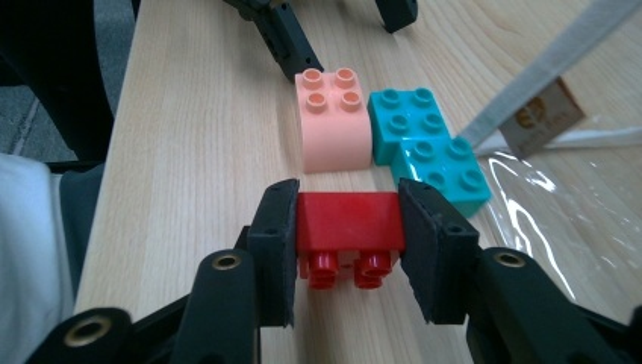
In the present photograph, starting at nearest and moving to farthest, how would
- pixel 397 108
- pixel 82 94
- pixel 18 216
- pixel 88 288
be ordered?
pixel 88 288
pixel 397 108
pixel 18 216
pixel 82 94

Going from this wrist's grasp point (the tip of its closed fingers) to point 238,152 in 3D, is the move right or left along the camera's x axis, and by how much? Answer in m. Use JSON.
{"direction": "left", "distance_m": 0.048}

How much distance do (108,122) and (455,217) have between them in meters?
0.409

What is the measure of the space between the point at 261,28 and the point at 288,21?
1.5 cm

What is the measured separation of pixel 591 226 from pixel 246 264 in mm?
160

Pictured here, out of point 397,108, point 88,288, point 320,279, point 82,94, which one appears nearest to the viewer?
point 320,279

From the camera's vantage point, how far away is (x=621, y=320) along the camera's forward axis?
127 mm

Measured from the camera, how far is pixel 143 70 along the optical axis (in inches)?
7.30

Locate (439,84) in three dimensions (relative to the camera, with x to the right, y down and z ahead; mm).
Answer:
(71, -58, 196)

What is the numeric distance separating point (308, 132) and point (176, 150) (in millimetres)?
65

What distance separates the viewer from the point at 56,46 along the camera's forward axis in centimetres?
28.6

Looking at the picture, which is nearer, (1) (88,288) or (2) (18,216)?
(1) (88,288)

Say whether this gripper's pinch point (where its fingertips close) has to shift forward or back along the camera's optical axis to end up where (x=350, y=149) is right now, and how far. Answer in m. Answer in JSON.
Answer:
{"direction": "forward", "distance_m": 0.036}

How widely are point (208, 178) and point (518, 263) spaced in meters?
0.126

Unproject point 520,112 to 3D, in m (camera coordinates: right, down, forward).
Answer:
(0.079, -0.027, 0.130)

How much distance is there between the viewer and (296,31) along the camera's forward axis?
0.160 metres

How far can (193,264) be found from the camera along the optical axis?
0.424ft

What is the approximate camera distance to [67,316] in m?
0.167

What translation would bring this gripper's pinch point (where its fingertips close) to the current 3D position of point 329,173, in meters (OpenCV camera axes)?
(-0.005, -0.011, 0.043)

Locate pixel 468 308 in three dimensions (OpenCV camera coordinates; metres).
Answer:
(0.033, 0.028, 0.072)

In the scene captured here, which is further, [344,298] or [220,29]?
[220,29]

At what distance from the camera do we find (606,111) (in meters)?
0.188

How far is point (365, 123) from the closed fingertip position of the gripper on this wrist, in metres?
0.049

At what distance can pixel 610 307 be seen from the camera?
129 mm

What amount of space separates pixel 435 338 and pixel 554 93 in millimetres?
98

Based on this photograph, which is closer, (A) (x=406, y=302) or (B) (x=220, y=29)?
(A) (x=406, y=302)

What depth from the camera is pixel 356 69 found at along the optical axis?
0.651 ft
